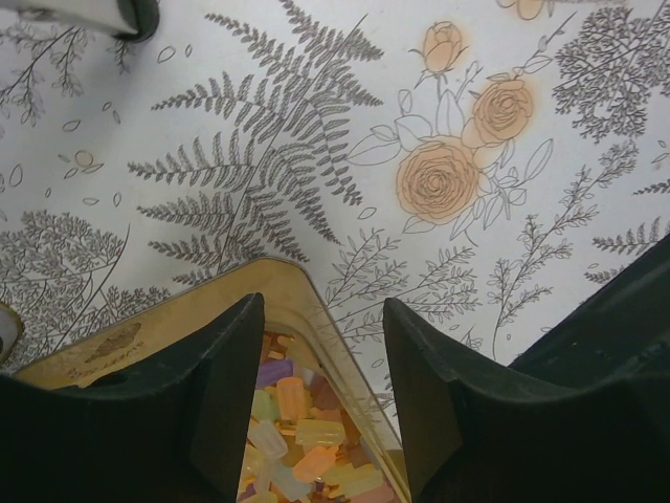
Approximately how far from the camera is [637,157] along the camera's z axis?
194mm

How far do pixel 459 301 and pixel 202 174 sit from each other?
146 mm

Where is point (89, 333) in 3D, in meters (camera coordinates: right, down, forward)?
(-0.125, 0.041, 0.215)

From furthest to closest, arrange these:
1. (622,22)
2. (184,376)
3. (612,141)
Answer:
1. (612,141)
2. (622,22)
3. (184,376)

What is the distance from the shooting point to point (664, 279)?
22.3 centimetres

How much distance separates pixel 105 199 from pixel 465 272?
17.9 cm

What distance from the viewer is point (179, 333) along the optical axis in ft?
0.70

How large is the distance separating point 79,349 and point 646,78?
305 millimetres

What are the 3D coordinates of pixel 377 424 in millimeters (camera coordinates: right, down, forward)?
(31, 102, 247)

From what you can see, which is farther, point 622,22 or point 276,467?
point 276,467

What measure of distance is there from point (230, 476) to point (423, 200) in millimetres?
144

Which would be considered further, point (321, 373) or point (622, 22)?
point (321, 373)

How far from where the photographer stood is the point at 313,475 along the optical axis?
24.4cm

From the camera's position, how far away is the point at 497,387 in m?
0.07

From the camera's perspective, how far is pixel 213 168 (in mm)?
184

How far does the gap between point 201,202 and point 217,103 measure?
0.04 meters

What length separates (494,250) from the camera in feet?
0.69

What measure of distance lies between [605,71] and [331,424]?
0.730 ft

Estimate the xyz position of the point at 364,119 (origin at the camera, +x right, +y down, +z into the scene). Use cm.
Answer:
(1.7, -5.9, 18.0)

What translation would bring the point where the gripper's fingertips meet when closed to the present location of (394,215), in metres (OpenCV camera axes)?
(0.034, -0.037, 0.049)

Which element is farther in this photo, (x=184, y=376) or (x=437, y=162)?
(x=437, y=162)

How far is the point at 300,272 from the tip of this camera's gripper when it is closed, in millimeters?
61

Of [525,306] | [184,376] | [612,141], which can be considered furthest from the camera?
[525,306]

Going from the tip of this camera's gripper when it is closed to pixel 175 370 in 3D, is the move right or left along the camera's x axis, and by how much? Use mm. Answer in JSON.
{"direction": "left", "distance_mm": 28}

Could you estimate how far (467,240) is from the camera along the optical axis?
0.21m

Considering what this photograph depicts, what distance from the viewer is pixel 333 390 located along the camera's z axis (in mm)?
232

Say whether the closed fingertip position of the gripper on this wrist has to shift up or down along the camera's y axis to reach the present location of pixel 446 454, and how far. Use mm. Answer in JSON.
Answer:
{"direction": "down", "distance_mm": 17}
